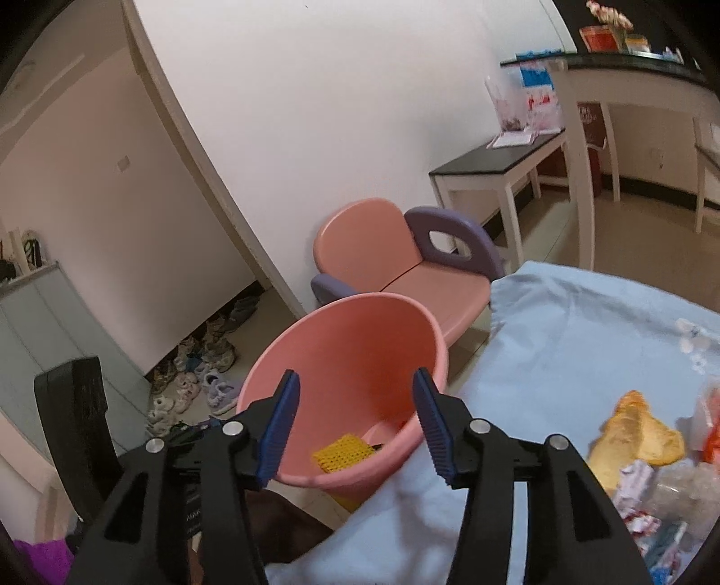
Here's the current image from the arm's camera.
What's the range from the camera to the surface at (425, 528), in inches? roughly 5.2 in
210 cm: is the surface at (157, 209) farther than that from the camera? no
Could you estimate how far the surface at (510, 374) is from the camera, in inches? roughly 7.7 in
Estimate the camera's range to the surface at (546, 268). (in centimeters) roughly 23.9 cm
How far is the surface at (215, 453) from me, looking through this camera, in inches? roughly 2.4 in
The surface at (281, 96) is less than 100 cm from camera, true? yes
